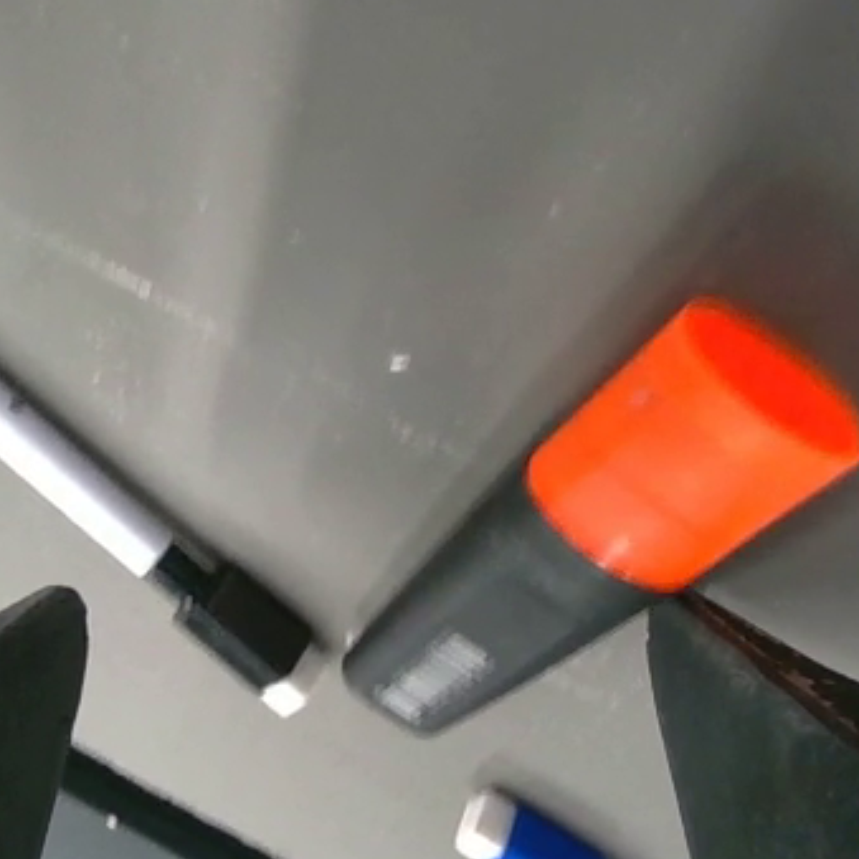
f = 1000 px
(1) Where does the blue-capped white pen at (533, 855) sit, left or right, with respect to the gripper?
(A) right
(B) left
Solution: (A)
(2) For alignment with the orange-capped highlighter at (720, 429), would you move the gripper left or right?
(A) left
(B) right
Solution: (B)
